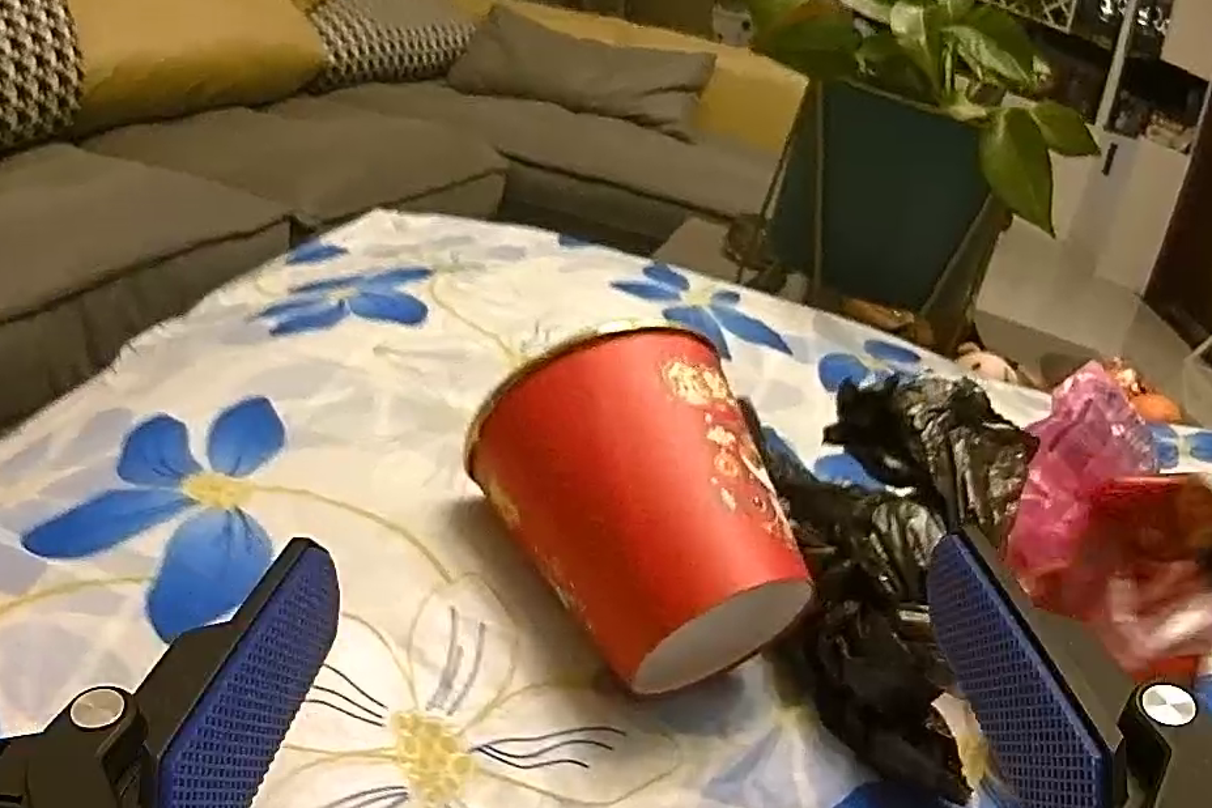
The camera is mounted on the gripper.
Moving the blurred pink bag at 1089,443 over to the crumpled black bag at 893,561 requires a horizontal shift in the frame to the left.
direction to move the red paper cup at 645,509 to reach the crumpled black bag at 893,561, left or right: right
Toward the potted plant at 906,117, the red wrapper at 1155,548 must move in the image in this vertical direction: up.
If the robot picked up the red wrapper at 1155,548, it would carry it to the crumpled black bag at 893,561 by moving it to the left in the frame.
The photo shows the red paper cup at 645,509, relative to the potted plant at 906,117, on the left.
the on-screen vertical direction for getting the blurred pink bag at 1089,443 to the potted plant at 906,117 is up
